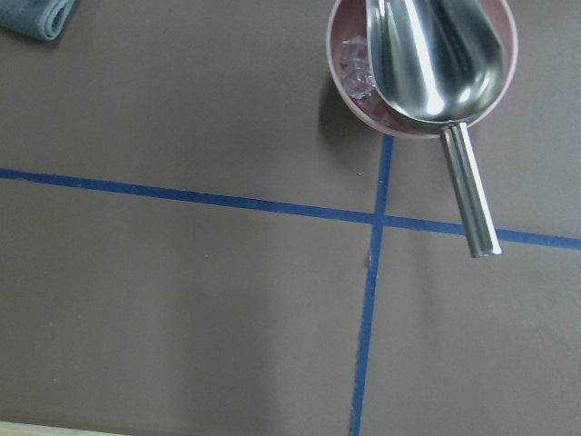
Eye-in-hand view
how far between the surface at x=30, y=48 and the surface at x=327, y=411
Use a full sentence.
As the crow flies, the surface at x=30, y=48 to the surface at x=327, y=411 is 0.451 m.
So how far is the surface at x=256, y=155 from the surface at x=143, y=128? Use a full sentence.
Between the surface at x=256, y=155 and the surface at x=143, y=128, the distance is 0.112 m.
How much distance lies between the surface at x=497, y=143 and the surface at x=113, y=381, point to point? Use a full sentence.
The surface at x=497, y=143 and the surface at x=113, y=381 are 0.428 m apart.
